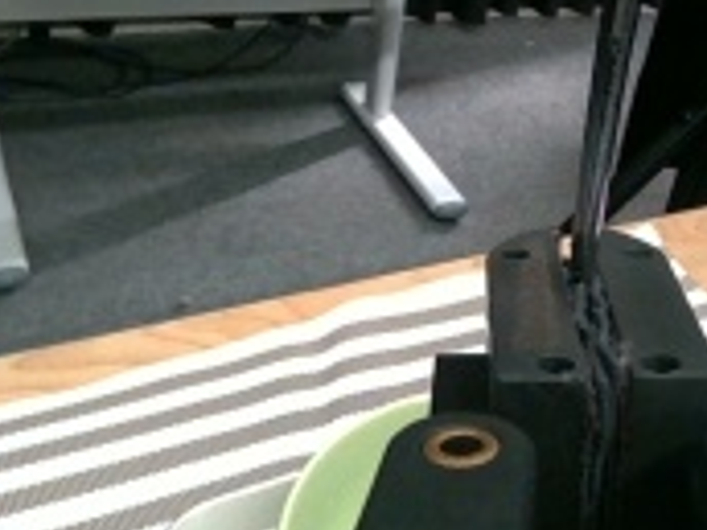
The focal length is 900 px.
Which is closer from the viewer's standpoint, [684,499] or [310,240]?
[684,499]

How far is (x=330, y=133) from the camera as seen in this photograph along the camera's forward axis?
181.1 cm

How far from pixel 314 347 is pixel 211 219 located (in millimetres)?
1166

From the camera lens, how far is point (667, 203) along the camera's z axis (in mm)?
1554

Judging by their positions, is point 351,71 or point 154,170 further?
point 351,71

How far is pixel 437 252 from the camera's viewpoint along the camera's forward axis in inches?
59.63

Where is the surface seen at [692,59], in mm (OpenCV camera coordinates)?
(556, -338, 1404)

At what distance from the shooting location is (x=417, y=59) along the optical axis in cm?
215.1

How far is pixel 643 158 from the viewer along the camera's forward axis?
1.451 meters

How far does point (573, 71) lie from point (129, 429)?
79.33 inches

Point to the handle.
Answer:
[622, 30]

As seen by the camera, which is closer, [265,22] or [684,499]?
[684,499]

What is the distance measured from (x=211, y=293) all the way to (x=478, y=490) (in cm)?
133.9

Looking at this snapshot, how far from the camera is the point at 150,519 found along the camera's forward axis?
0.321 metres

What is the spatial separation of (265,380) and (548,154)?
1.545 metres

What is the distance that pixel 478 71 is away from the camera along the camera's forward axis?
2129 mm

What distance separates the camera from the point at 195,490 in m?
0.331

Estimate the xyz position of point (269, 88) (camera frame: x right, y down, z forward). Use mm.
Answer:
(-171, -375, 1949)

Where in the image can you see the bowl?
[347, 495]
